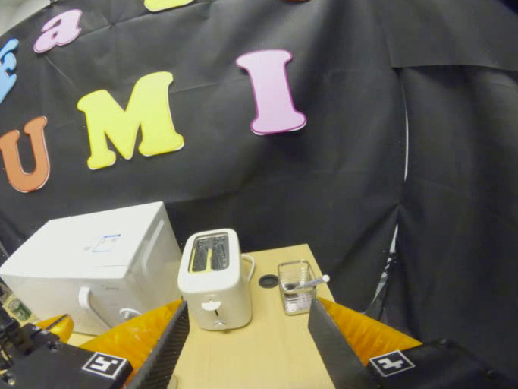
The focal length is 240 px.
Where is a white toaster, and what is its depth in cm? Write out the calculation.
Pixel: (211, 279)
Edges: (177, 279), (246, 279)
Size in pixels = 246 − 177 = 69 px
Actual size ≈ 13.6 cm
Distance = focal length × actual size / size in pixels = 240 × 13.6 / 69 = 47.3 cm
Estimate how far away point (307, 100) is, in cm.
65.4
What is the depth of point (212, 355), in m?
0.419
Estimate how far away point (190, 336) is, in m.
0.476
